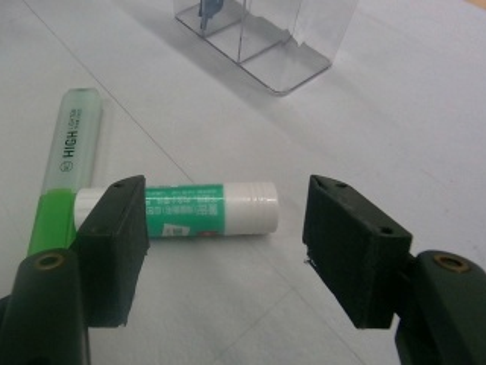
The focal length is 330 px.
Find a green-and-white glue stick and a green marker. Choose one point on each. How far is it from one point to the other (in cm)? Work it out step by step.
Green-and-white glue stick: pixel (231, 209), depth ≈ 15.4 cm
Green marker: pixel (69, 171), depth ≈ 17.8 cm
Offset in the image plane ≈ 8.7 cm
Depth offset = 17.8 - 15.4 = 2.4 cm
Total distance = sqrt(offset in the image plane^2 + depth offset^2) = sqrt(8.7^2 + 2.4^2) = 9.0 cm
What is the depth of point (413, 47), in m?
0.25
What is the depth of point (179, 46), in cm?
25.7
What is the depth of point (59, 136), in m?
0.19
